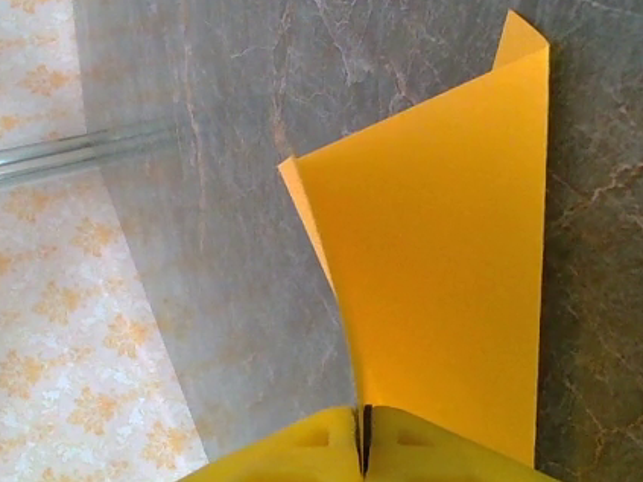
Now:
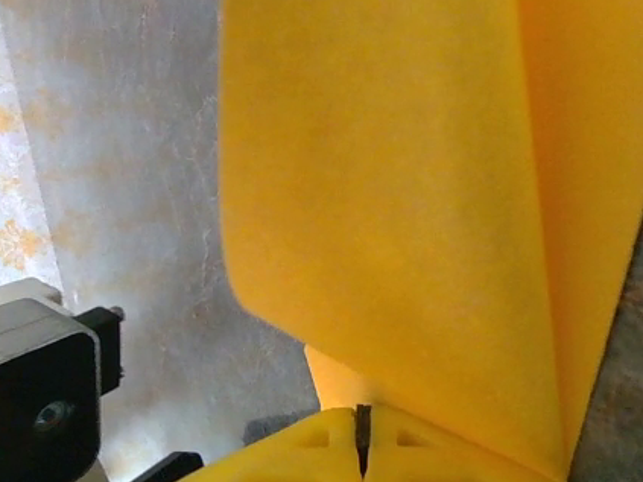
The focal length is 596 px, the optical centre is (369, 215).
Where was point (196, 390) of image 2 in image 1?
hidden
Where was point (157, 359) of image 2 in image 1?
hidden
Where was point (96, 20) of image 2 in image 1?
[232, 193]
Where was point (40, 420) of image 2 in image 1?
hidden
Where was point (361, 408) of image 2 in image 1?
on the gripper
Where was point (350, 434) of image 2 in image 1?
on the gripper
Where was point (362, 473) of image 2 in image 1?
on the gripper
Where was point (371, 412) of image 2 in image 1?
on the gripper
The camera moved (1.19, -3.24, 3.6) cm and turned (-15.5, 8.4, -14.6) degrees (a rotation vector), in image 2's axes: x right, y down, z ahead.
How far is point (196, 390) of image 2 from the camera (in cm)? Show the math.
Match in image 1: hidden, so can't triangulate
Depth ≈ 21.0 cm
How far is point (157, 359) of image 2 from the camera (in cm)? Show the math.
Match in image 1: hidden, so can't triangulate
Depth ≈ 26.0 cm
